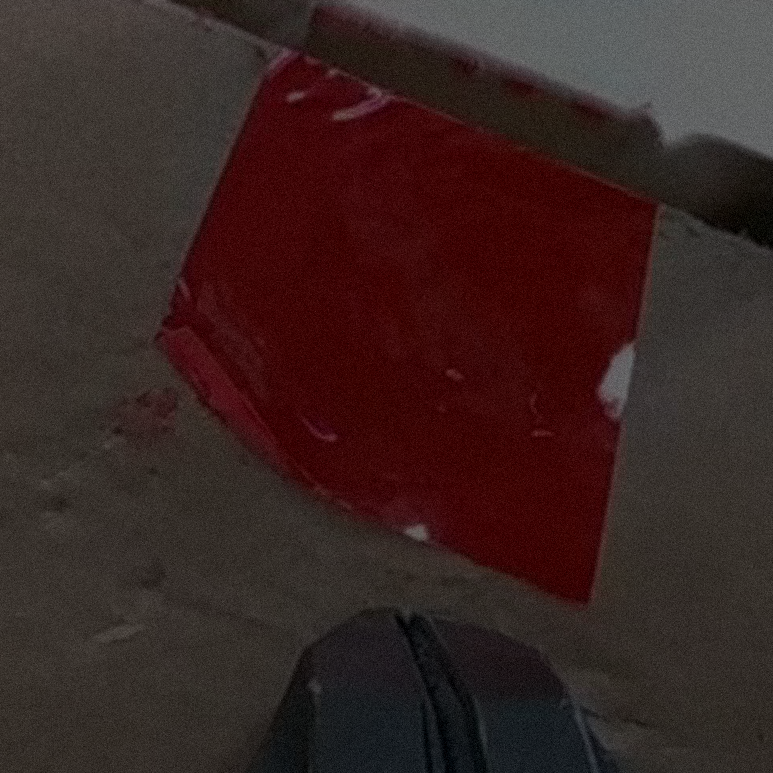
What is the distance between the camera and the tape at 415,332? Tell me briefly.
11.9 cm.
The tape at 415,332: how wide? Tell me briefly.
Close to 4.4 cm.
